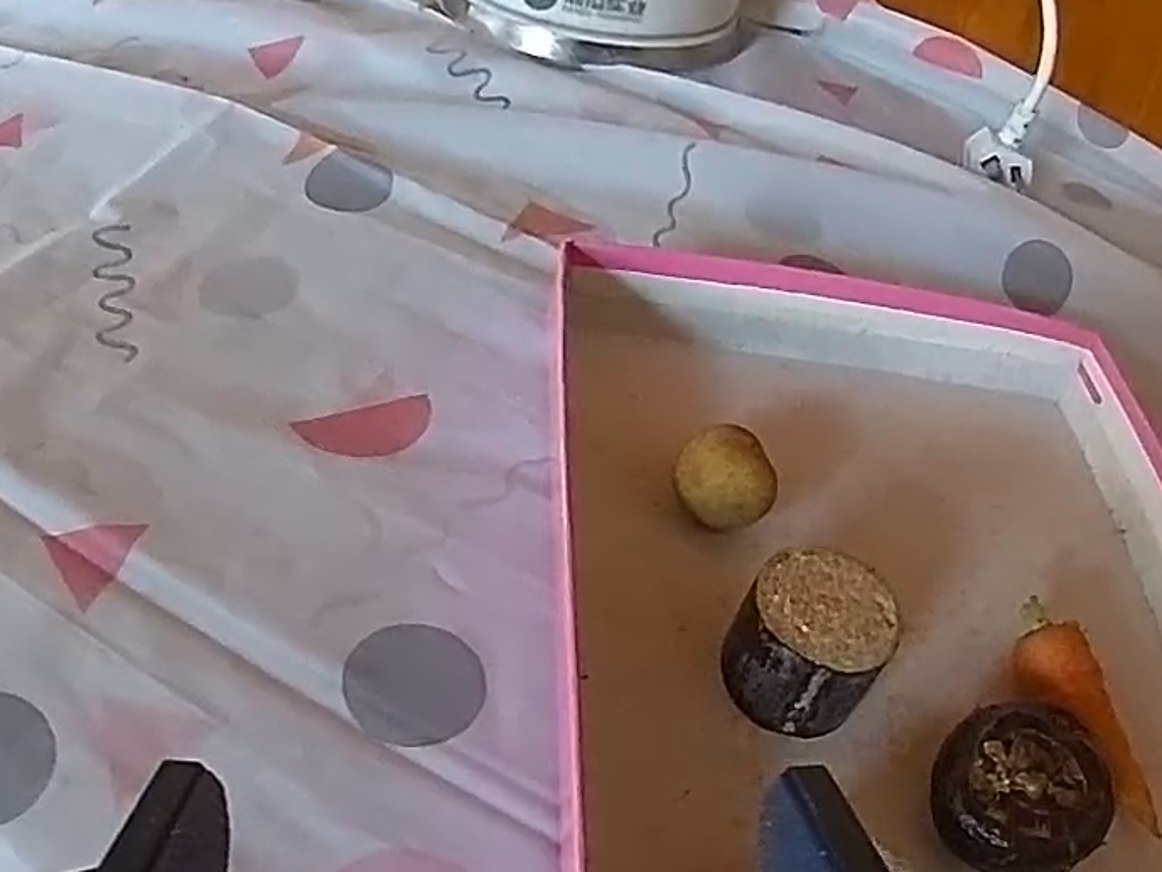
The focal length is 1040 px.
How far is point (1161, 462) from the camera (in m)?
0.27
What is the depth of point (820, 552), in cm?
22.5
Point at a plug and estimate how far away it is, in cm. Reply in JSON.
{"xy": [995, 157], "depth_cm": 40.5}
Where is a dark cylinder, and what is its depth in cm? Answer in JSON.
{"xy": [810, 638], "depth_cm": 20.7}
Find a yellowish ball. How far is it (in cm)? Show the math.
Location: (726, 478)
Endpoints: (696, 437), (755, 525)
Span in pixels = sqrt((755 - 696)^2 + (525 - 437)^2) = 106 px
Physical span: about 2.6 cm
Depth = focal length * physical span / span in pixels = 1040 * 2.6 / 106 = 25.5 cm
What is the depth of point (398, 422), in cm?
27.7
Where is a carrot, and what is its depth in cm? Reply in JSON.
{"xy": [1088, 697], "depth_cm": 21.8}
